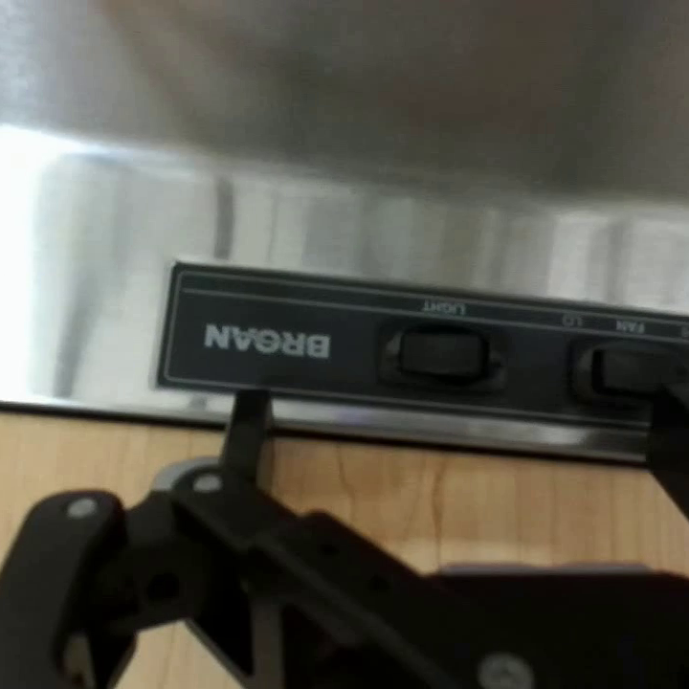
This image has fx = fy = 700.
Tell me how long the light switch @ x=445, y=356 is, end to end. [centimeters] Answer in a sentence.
Measured along its longest side, the light switch @ x=445, y=356 is about 2.1cm.
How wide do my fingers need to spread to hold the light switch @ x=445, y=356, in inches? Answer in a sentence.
The true width of the light switch @ x=445, y=356 is 0.5in.
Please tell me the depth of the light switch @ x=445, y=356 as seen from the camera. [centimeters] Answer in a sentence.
The light switch @ x=445, y=356 is at a depth of 16.6cm.
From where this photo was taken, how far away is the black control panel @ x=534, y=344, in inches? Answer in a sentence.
The z-distance from the camera to the black control panel @ x=534, y=344 is 6.7in.
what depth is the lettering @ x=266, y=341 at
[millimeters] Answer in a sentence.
The estimated depth of the lettering @ x=266, y=341 from the camera is 165mm.
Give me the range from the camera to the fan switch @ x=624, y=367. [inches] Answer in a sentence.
From the viewpoint of this photo, the fan switch @ x=624, y=367 is 6.6in away.
